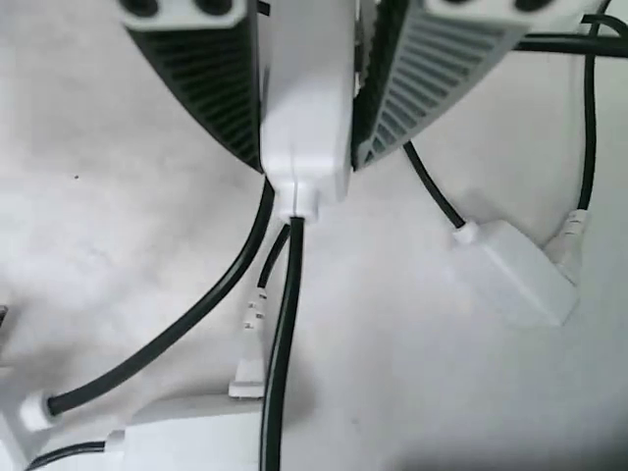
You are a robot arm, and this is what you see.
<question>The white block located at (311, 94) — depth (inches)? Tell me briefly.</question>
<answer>Estimated at 4.2in.</answer>
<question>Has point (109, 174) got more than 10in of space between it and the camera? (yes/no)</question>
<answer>no</answer>
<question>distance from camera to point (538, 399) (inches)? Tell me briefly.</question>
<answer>That's 6.8in.</answer>
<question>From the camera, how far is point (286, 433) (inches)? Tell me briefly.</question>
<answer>Point (286, 433) sits about 6.1in away.</answer>
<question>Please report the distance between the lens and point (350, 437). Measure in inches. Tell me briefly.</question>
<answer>About 6.2in.</answer>
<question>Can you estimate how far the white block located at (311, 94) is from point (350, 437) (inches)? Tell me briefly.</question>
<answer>About 4.6in.</answer>
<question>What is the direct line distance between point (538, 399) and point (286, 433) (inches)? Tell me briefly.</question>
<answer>Straight line: 3.9in.</answer>
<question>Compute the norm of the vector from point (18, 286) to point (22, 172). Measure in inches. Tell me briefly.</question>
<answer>I'd say 1.6in.</answer>
